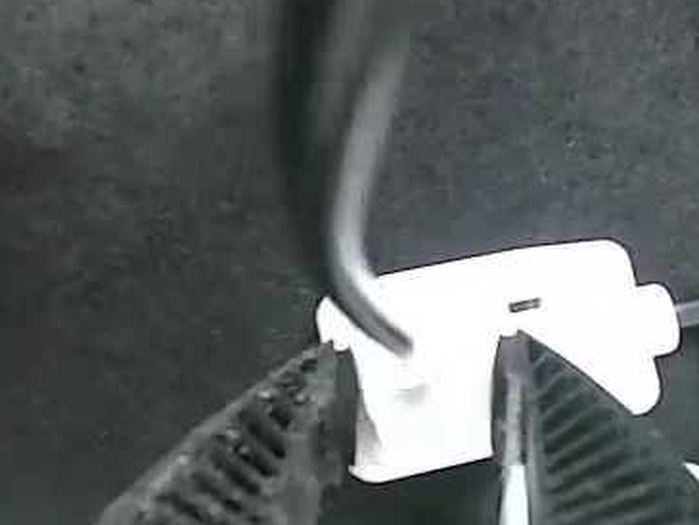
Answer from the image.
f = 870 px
### Depth of pixel 389,328 from the viewer?
13.1 centimetres

### How far does pixel 621,232 lie from the point of view of this shot?
14.6 centimetres

### Report the depth value at pixel 378,159.
14.1 centimetres

### How much distance lies between pixel 621,232 and pixel 378,159, point to point?
4.4 centimetres

### Depth of pixel 638,353 from the viewer?
13.2 centimetres

### How much distance separates the camera from pixel 433,518?
14.4 centimetres

### Determine the distance from pixel 682,35 to pixel 648,353.
5.7 centimetres

